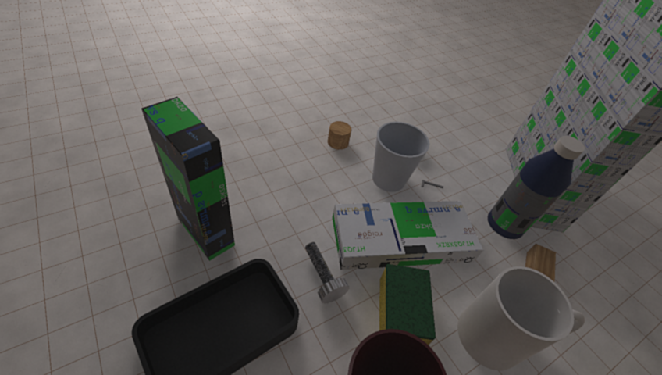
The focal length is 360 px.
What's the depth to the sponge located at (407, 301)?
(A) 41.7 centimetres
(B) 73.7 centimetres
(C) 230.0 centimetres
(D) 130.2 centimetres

(A) 41.7 centimetres

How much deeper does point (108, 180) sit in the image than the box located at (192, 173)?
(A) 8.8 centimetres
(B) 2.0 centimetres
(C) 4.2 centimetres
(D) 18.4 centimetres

(D) 18.4 centimetres

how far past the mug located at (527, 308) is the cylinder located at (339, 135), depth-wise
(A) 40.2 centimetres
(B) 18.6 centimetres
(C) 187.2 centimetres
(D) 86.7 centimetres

(B) 18.6 centimetres

